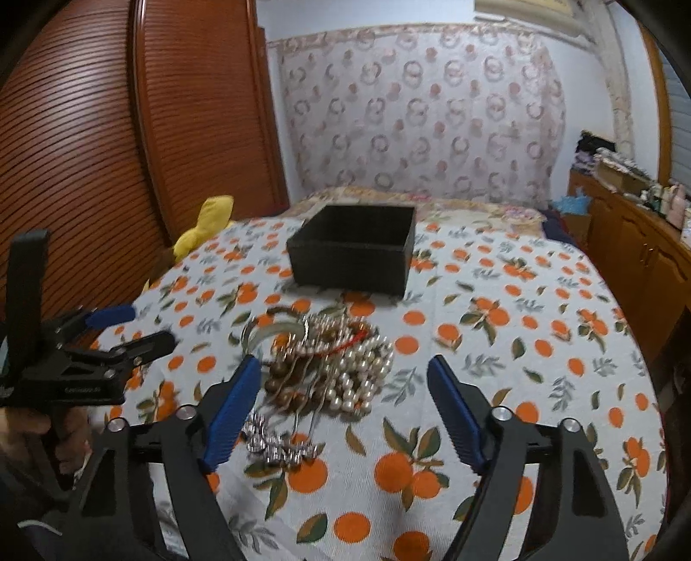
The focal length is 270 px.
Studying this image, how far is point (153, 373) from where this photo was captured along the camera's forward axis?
0.706 ft

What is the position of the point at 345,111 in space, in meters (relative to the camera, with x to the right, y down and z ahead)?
(0.009, -1.462, 1.814)

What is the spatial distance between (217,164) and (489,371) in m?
1.163

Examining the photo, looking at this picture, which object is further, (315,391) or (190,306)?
(190,306)

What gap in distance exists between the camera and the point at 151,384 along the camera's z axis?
0.665ft

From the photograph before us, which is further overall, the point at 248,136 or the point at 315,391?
the point at 248,136

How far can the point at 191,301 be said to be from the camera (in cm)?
31.2

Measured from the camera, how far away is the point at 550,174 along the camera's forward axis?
1481 mm

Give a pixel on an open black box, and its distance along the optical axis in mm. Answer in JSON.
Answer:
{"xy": [354, 255], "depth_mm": 261}

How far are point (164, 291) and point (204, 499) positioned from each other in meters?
0.394

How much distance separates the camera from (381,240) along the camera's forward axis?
1.216 ft

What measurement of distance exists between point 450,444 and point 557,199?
2.361 m

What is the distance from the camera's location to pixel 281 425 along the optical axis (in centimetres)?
17.2

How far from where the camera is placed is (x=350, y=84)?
65.23 inches

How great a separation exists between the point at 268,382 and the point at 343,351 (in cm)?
6.3

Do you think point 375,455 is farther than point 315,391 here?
No

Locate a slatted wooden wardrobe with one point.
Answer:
(108, 143)

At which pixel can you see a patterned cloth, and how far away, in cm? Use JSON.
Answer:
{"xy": [423, 112], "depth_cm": 163.5}

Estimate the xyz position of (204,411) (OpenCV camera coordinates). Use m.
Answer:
(-0.047, 0.040, 0.074)

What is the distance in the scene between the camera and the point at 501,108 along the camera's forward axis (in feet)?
4.499
